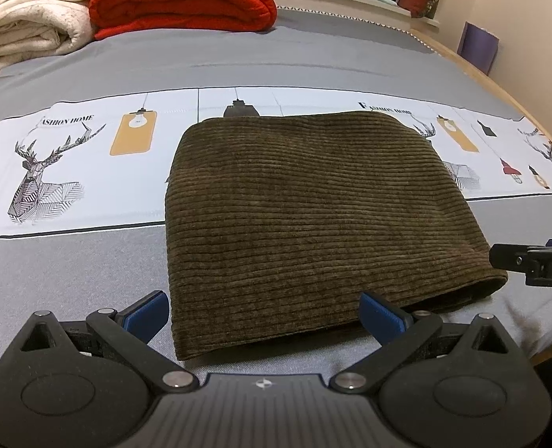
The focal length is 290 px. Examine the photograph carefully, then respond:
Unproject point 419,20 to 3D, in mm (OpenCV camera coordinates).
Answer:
(814, -1128, 1201)

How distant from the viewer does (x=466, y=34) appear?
1044 mm

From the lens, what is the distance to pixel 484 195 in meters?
0.401

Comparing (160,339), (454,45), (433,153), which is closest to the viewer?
(160,339)

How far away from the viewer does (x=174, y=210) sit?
23.0 centimetres

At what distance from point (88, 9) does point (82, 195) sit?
0.787 meters

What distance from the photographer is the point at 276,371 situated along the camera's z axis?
8.22 inches

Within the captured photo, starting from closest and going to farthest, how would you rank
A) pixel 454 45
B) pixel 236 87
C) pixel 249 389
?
1. pixel 249 389
2. pixel 236 87
3. pixel 454 45

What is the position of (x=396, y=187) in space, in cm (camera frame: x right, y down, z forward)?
(13.3, -3.9, 30.3)

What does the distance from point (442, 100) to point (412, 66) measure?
0.800 ft

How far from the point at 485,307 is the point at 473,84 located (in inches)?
40.08

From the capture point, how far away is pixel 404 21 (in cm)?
121.2

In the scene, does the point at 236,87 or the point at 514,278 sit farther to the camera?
the point at 236,87

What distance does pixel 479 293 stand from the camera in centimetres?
26.0

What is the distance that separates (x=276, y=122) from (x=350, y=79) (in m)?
0.395

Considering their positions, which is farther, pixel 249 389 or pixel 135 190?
pixel 135 190

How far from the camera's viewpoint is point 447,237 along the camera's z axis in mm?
270

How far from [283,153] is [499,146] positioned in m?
0.610

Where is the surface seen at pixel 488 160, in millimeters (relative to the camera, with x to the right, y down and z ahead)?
(441, -129, 483)

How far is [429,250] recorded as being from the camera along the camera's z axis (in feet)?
0.819

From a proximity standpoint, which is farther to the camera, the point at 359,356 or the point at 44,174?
the point at 44,174

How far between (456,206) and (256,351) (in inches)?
10.69

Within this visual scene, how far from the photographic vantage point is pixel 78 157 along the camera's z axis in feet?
1.121
